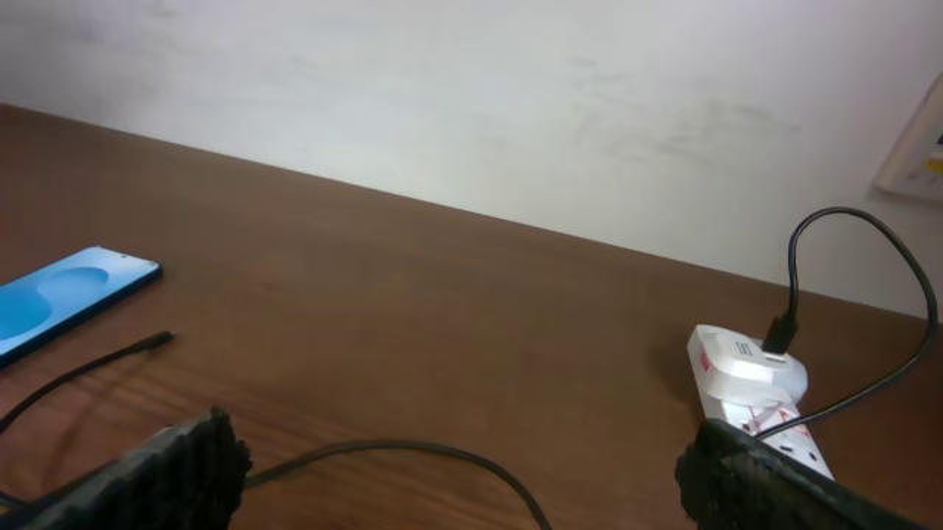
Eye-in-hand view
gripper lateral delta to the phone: 30.9cm to the left
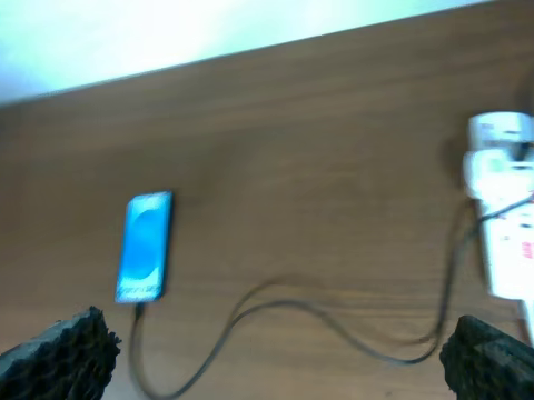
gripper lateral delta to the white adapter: 22.6cm to the right
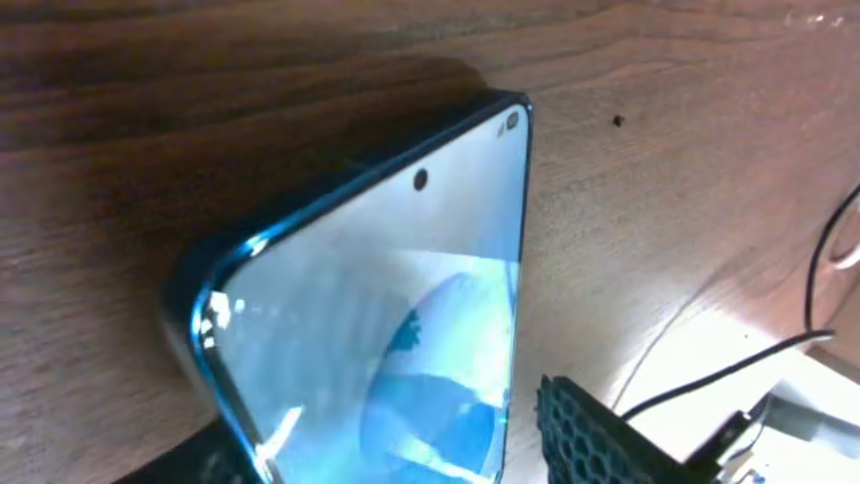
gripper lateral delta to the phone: 1.3cm to the left
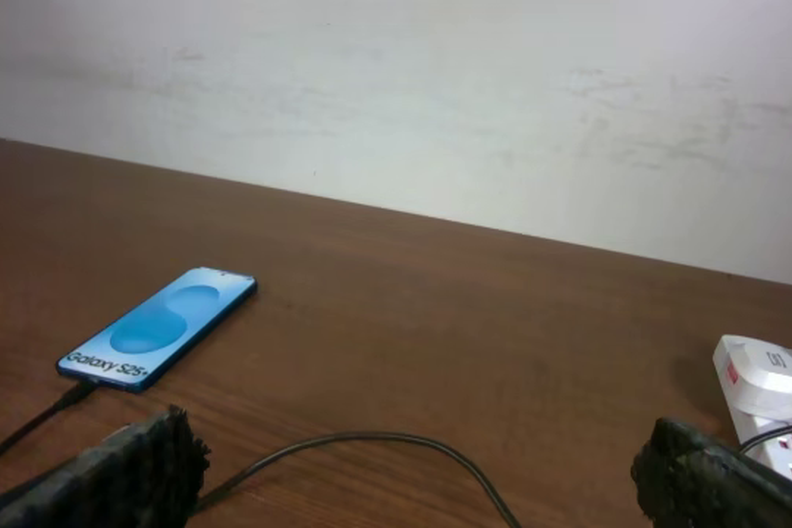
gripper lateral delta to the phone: 22.3cm to the left
